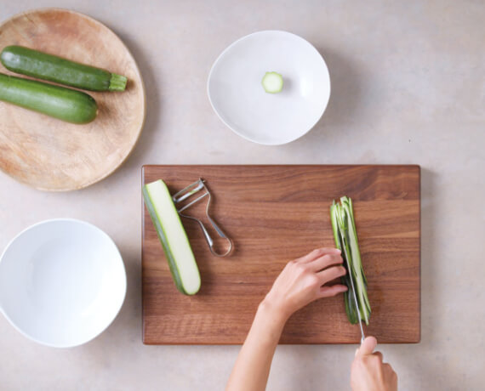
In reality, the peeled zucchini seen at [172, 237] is 0.038 meters wide.
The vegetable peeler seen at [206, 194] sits 0.993 meters from the camera.
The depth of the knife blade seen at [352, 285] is 0.972 meters.
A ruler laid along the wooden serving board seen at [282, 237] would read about 0.413 meters.
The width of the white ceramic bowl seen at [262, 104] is 0.180 meters.
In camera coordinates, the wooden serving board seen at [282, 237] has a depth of 0.997 meters.
